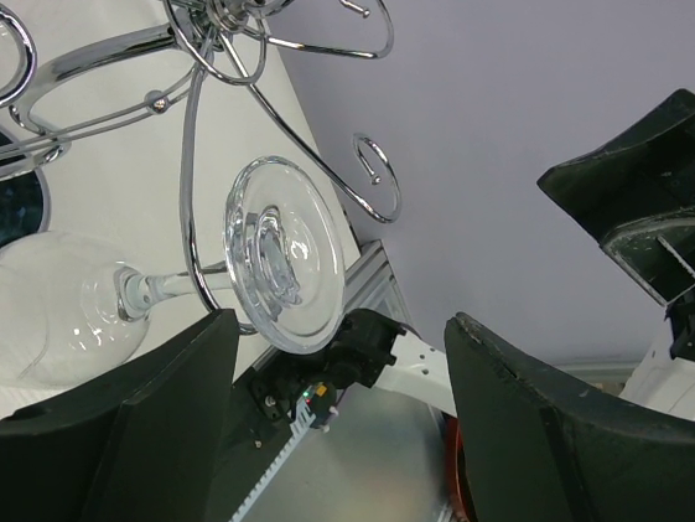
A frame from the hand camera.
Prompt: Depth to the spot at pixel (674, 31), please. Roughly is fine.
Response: Somewhere near 56 centimetres.

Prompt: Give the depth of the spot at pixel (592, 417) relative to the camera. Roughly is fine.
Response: 7 centimetres or so.

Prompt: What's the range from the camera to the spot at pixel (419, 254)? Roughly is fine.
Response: That's 88 centimetres.

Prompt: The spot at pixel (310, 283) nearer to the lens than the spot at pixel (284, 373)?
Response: yes

